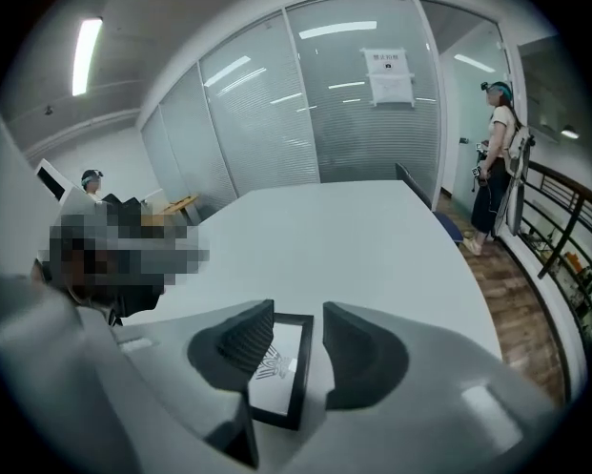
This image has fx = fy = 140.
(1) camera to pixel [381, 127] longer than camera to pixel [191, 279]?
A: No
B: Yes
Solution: B: Yes
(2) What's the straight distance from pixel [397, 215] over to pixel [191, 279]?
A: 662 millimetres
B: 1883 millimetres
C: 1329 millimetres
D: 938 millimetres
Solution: A: 662 millimetres
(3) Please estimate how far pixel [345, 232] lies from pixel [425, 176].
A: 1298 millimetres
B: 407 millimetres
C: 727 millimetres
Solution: A: 1298 millimetres
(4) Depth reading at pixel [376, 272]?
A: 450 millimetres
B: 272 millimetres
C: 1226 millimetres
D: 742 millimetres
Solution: B: 272 millimetres
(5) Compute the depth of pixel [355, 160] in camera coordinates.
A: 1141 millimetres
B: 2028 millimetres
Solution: A: 1141 millimetres
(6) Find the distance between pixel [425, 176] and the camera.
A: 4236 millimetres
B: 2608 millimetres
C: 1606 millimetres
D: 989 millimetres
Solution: D: 989 millimetres
